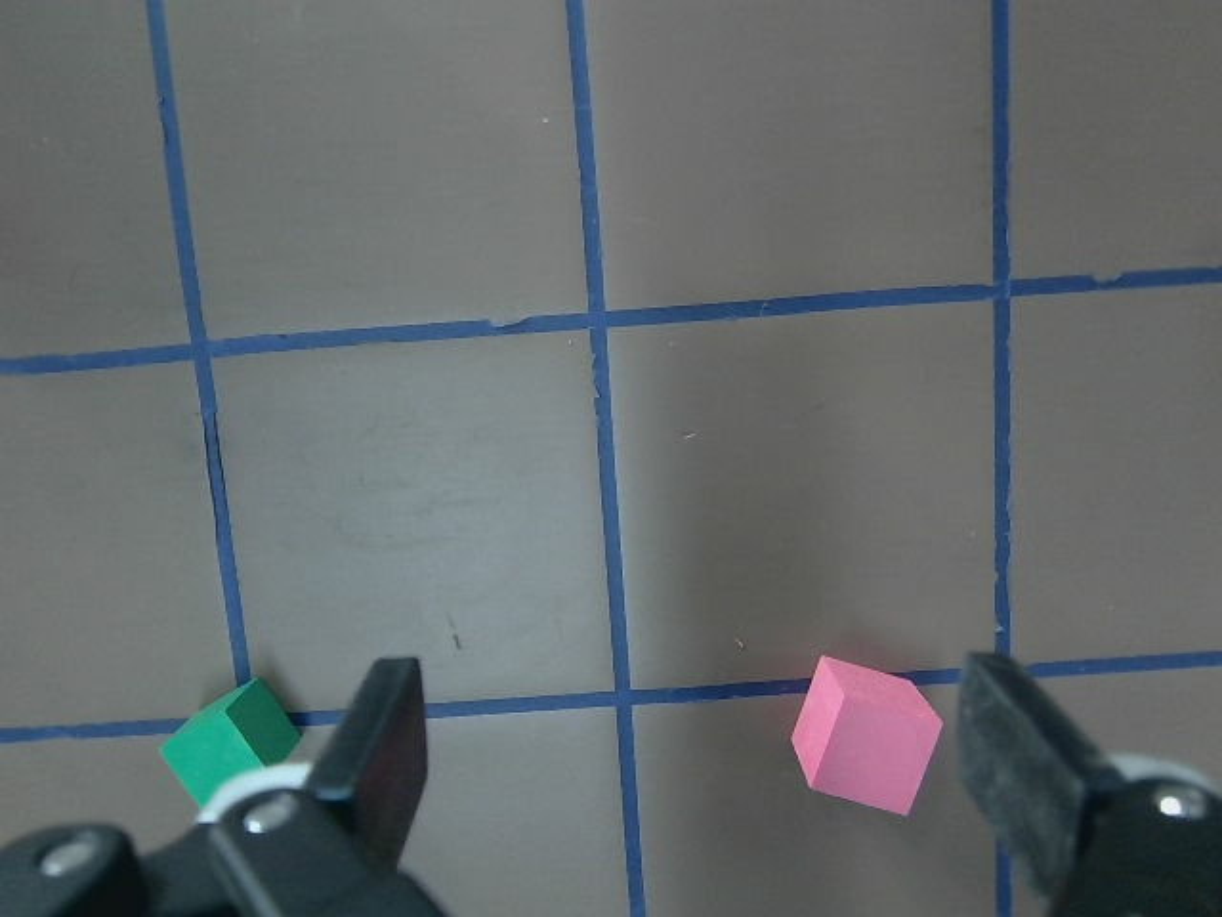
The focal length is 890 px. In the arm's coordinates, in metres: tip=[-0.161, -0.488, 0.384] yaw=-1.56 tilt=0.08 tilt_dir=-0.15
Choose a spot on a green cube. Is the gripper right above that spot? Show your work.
Green cube: at (239, 734)
Spot straight below the gripper: (652, 440)
Offset right in the picture ≈ -0.243 m
Offset up in the picture ≈ -0.162 m
Picture right, in the arm's axes = (cos(yaw), sin(yaw)) = (cos(-1.56), sin(-1.56)) = (0.011, -1.000)
Picture up, in the arm's axes = (-sin(yaw), cos(yaw)) = (1.000, 0.011)
Move = offset right · picture right + offset up · picture up = -0.243 · (0.011, -1.000) + (-0.162) · (1.000, 0.011) = (-0.165, 0.241) m
New position = tip + move = (-0.161, -0.488) + (-0.165, 0.241) = (-0.326, -0.247) m
Distance to move = √((-0.165)² + 0.241²) = 0.292 m
Lined up (within 0.02 m)? 0.292 ≥ 0.02, so no
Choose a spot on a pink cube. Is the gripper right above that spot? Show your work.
Pink cube: at (867, 730)
Spot straight below the gripper: (652, 440)
Offset right in the picture ≈ 0.115 m
Offset up in the picture ≈ -0.158 m
Picture right, in the arm's axes = (cos(yaw), sin(yaw)) = (cos(-1.56), sin(-1.56)) = (0.011, -1.000)
Picture up, in the arm's axes = (-sin(yaw), cos(yaw)) = (1.000, 0.011)
Move = offset right · picture right + offset up · picture up = 0.115 · (0.011, -1.000) + (-0.158) · (1.000, 0.011) = (-0.157, -0.117) m
New position = tip + move = (-0.161, -0.488) + (-0.157, -0.117) = (-0.318, -0.605) m
Distance to move = √((-0.157)² + (-0.117)²) = 0.196 m
Lined up (within 0.02 m)? 0.196 ≥ 0.02, so no
